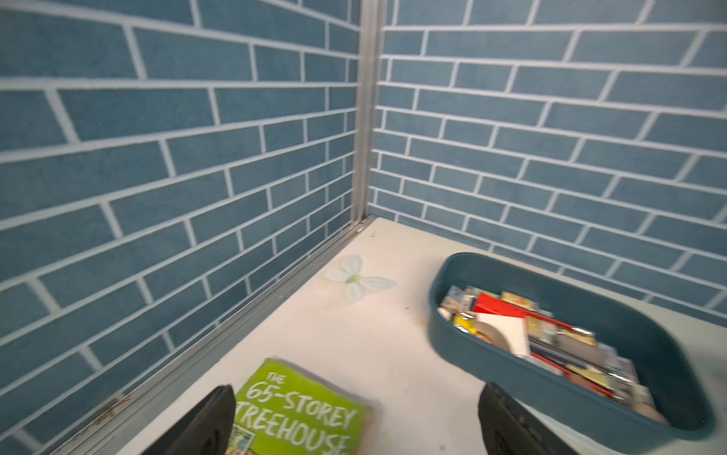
- How far is pixel (276, 389) located from the green book at (299, 410)? No need to be exact. Answer in a sentence.
- In the real scene, pixel (276, 389) and the green book at (299, 410) are separated by 33 millimetres, point to point.
- Check whether the distance from the camera to pixel (473, 374) exceeds 200 millimetres. Reply YES or NO.
- YES
- Camera distance of the green book at (299, 410)? No need to be exact. Answer in a sentence.
- From where the picture was taken, the green book at (299, 410) is about 241 millimetres away.
- What is the Euclidean distance between pixel (507, 102) and pixel (231, 49)? No need to be exact. Answer in a sentence.
- The direct distance between pixel (507, 102) and pixel (231, 49) works out to 398 millimetres.
- Does the gap between the lens and pixel (276, 389) exceed 110 millimetres? Reply YES or NO.
- YES
- Has pixel (307, 227) got more than 700 millimetres of space between it and the camera? Reply YES or NO.
- NO
- distance from camera to pixel (562, 208)? No need to be exact. Answer in a sentence.
- The z-distance from the camera to pixel (562, 208) is 429 millimetres.
- Is pixel (231, 49) less than 400 millimetres away from where the picture was taken? Reply YES or NO.
- YES
